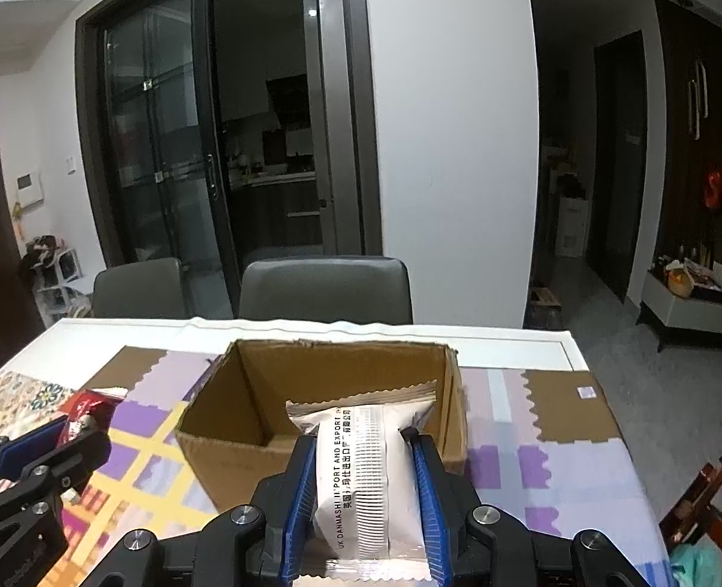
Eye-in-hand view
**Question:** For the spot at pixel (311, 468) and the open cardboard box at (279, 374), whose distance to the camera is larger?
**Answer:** open cardboard box at (279, 374)

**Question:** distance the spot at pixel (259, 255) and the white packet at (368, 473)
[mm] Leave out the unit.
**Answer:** 3454

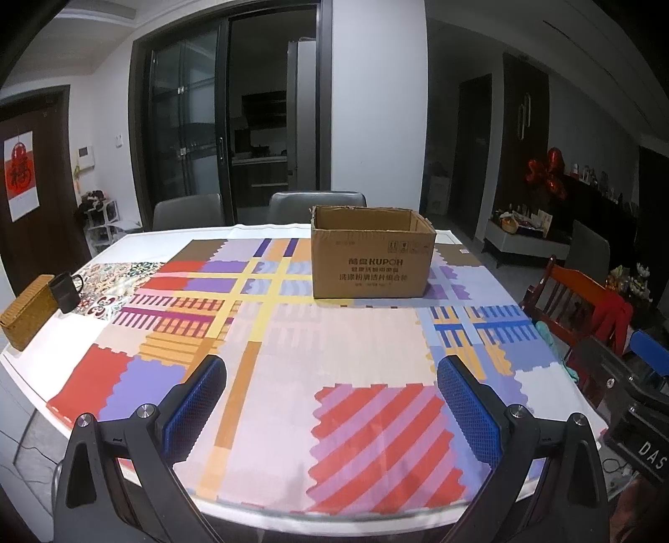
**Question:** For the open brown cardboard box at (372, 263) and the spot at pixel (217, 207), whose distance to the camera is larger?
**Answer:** spot at pixel (217, 207)

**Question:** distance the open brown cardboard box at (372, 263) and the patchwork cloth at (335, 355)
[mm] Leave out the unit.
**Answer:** 185

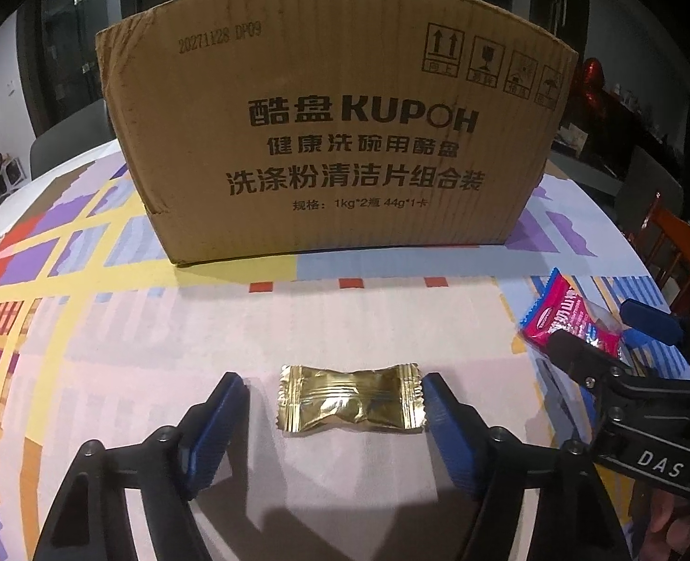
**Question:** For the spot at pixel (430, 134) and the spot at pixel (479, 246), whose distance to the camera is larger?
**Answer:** spot at pixel (479, 246)

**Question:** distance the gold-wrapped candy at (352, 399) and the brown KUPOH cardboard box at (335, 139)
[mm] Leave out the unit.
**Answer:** 110

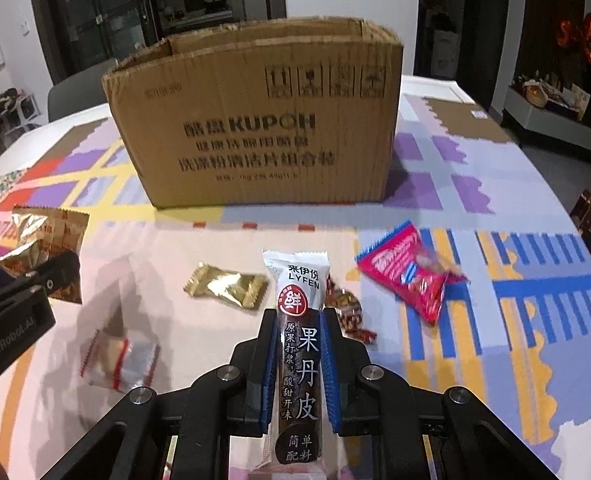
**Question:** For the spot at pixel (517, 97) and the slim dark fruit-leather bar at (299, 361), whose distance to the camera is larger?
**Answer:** spot at pixel (517, 97)

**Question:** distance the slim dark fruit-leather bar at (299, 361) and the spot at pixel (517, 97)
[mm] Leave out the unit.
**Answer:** 2465

